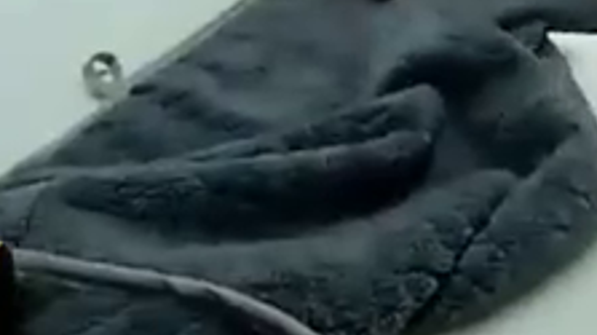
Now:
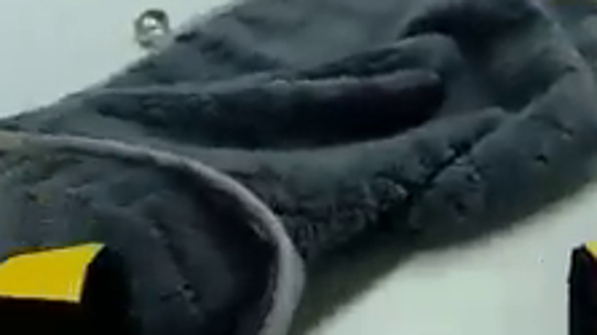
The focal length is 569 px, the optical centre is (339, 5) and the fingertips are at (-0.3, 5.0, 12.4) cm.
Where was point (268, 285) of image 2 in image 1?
out of view
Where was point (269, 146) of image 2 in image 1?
[272, 235]
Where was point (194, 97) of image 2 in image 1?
[180, 182]
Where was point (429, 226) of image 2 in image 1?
[455, 310]
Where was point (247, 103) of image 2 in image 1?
[239, 184]
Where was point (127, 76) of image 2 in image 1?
[83, 140]
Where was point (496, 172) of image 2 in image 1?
[520, 249]
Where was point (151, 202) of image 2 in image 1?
out of view
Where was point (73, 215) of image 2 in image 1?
out of view
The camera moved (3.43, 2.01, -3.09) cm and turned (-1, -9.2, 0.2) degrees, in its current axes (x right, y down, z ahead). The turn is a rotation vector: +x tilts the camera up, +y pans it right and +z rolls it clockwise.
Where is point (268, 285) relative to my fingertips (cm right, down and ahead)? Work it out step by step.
In image 1: out of view, so can't triangulate
Depth ≈ 12.9 cm
Right of the camera ≈ -1.8 cm
Down from the camera ≈ 7.0 cm
From the fingertips = (right, down, depth) - fingertips = (-1.8, 7.0, 12.9) - (-0.3, 5.0, 12.4) = (-1.5, 2.0, 0.5) cm
If I closed now, would that point be between the fingertips? no
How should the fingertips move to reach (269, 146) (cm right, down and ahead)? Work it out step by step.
In image 1: (272, 235)
Lens distortion: significant, but it mostly cancels in the depth
With the camera's turn undone = (272, 235) rotated by (1, 9.2, -0.2) degrees = (365, 222)
Disparity in x = 365 - 269 = 96 px
Pixels from centre = 365 - 339 = 26 px
Depth = (focal length * move right - pixels from centre * move ahead) / disparity = (569 * 3.43 - 26 * (-3.09)) / 96 = (1951.67 - (-80.34)) / 96 = 2032.01 / 96 = 21.2 cm
Right of the camera = (x - centre x) * depth / focal length = (269 - 339) * 21.2 / 569 = -2.6 cm
Down from the camera = (y - centre y) * depth / focal length = (146 - 5) * 21.2 / 569 = 5.3 cm
From the fingertips = (right, down, depth) - fingertips = (-2.6, 5.3, 21.2) - (-0.3, 5.0, 12.4) = (-2.3, 0.3, 8.8) cm
If I closed now, would that point be between the fingertips? no
